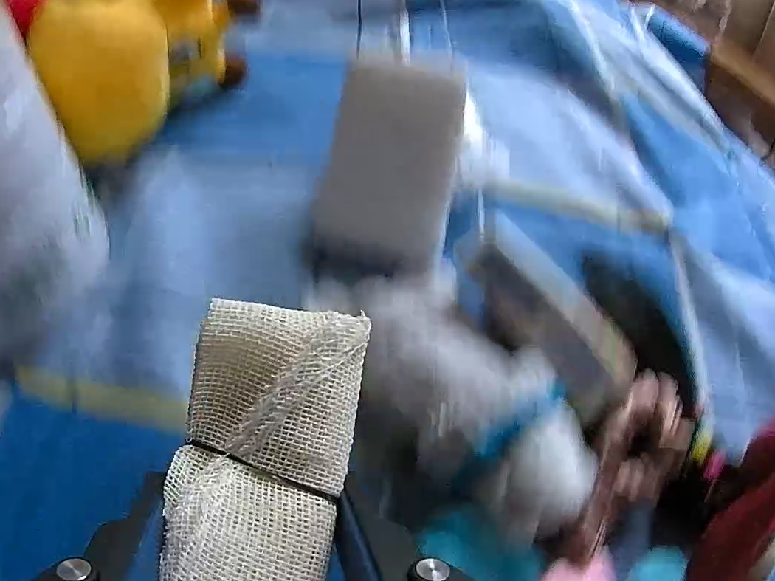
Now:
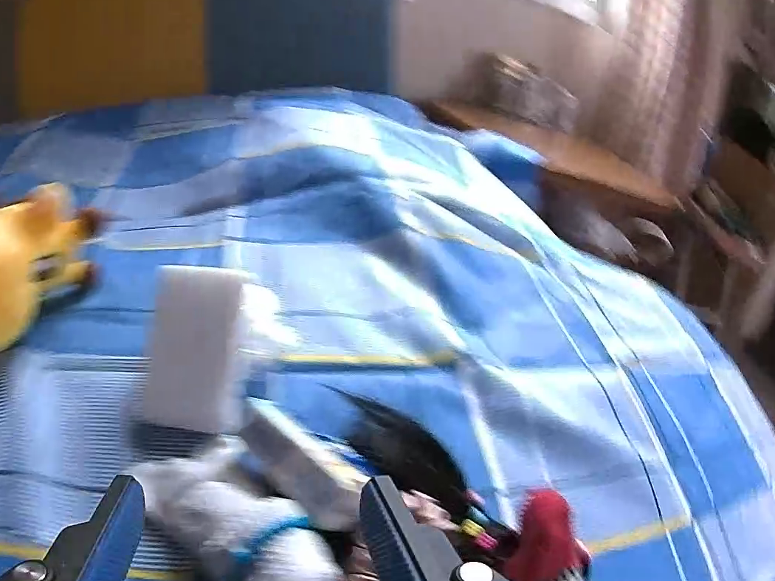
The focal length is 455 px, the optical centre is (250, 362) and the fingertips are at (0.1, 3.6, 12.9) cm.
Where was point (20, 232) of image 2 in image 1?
[151, 8]
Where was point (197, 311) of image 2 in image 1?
[402, 109]
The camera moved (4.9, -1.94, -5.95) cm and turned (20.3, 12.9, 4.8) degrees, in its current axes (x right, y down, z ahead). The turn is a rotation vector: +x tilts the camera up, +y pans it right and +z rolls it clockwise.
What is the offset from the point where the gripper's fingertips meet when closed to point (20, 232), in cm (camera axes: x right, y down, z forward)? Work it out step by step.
Match in image 1: (151, 8)
Lens distortion: too large to triangulate
Estimated depth: about 27.8 cm
Right of the camera: about -16.0 cm
Down from the camera: about -9.1 cm
Offset = (right, down, depth) - fingertips = (-16.0, -9.1, 27.8) - (0.1, 3.6, 12.9) = (-16.1, -12.7, 14.9) cm
Would closing now pinch that exact spot? no
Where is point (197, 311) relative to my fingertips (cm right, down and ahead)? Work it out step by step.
Match in image 1: (402, 109)
Lens distortion: too large to triangulate
Estimated depth: about 26.5 cm
Right of the camera = (x - centre x) * depth / focal length = (197 - 250) * 26.5 / 455 = -3.1 cm
Down from the camera = (y - centre y) * depth / focal length = (311 - 362) * 26.5 / 455 = -3.0 cm
Offset = (right, down, depth) - fingertips = (-3.1, -3.0, 26.5) - (0.1, 3.6, 12.9) = (-3.2, -6.6, 13.6) cm
Would closing now pinch that exact spot? no
